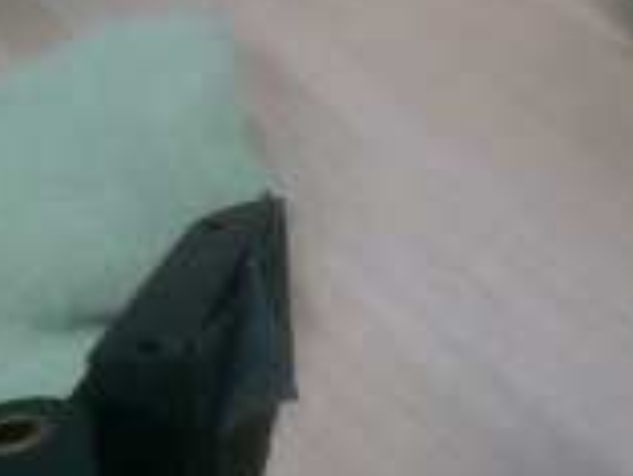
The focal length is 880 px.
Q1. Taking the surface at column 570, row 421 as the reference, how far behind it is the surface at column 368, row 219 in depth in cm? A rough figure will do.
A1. 3 centimetres

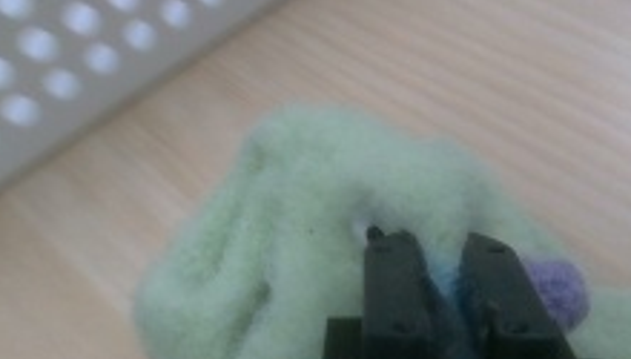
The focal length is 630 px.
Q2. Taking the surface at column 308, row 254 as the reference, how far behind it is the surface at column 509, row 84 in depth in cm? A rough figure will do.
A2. 10 centimetres

